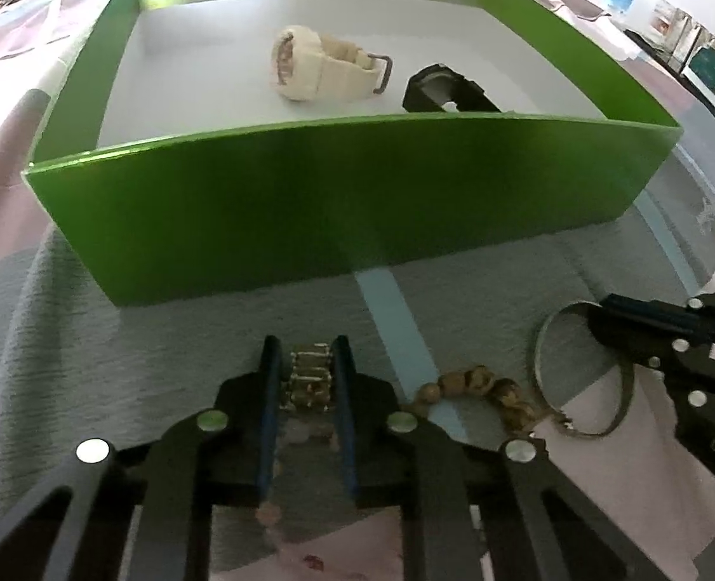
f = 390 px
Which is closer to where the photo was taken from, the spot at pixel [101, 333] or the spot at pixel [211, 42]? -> the spot at pixel [101, 333]
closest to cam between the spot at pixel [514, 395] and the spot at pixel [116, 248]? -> the spot at pixel [116, 248]
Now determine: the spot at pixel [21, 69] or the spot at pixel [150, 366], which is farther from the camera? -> the spot at pixel [21, 69]
